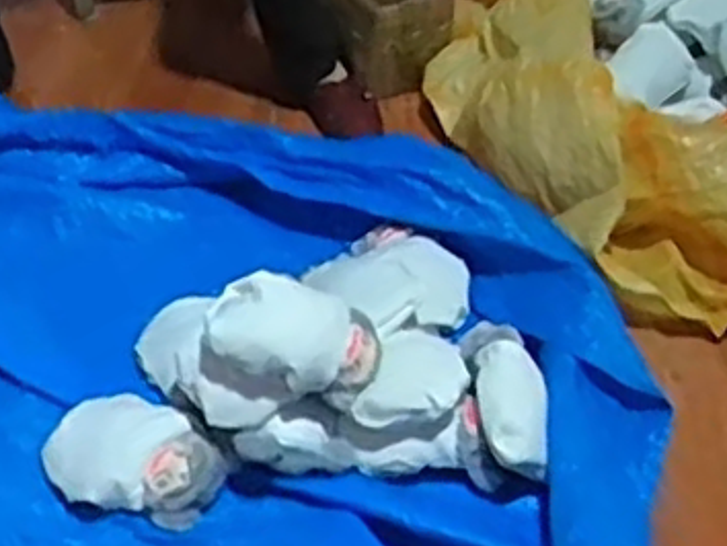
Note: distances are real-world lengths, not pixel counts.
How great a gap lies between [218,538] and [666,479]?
0.454 meters

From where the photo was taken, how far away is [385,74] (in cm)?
159.9

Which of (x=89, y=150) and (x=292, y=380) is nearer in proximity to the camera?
(x=292, y=380)

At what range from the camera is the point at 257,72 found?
70.08 inches

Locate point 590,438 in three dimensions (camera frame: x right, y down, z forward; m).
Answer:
(0.231, 0.168, 1.200)

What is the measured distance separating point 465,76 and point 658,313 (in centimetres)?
41.4

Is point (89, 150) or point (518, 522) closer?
point (518, 522)

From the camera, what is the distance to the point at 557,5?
4.991 feet

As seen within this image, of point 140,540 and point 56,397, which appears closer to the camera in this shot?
point 140,540

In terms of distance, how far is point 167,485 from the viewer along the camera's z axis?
1.148 meters

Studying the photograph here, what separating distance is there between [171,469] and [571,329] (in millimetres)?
454

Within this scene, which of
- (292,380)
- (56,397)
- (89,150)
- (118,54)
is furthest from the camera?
(118,54)

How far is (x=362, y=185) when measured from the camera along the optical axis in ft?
4.771

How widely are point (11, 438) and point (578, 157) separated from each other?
728 mm

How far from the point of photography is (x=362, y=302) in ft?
4.302

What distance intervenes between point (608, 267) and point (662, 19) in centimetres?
41.9

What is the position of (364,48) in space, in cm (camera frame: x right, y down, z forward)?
(0.1, -30.1, 155.7)

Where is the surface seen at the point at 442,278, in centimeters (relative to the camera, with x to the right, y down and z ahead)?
(9.2, 0.6, 135.9)

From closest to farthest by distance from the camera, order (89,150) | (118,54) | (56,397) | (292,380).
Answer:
(292,380), (56,397), (89,150), (118,54)

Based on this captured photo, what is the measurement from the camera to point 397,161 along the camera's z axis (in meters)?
1.454

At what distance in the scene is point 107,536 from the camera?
114.7 cm

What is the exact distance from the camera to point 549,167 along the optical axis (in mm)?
1455

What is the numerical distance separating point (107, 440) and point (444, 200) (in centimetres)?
48.9
